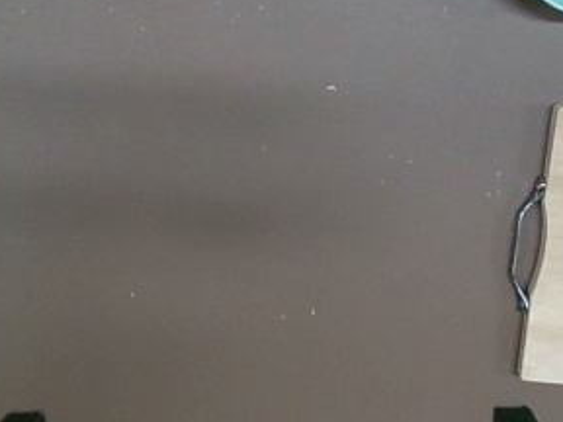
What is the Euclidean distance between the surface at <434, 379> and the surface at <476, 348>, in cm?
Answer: 4.5 cm
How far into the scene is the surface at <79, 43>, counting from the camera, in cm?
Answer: 61.2 cm
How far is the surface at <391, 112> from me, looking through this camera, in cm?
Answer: 60.2 cm
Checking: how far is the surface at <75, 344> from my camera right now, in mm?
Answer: 687 mm
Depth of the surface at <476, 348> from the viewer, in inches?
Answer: 25.6 in
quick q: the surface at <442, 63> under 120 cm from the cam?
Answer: Yes
